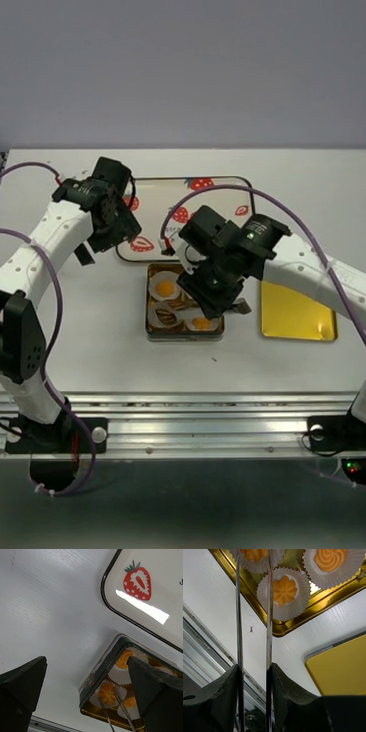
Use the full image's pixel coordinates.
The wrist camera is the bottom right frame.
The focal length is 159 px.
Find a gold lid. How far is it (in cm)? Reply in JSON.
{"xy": [348, 665], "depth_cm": 31.7}
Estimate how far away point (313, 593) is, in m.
0.250
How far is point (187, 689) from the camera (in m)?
0.406
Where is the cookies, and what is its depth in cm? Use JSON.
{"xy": [284, 590], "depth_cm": 24.3}
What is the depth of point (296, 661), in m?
0.327
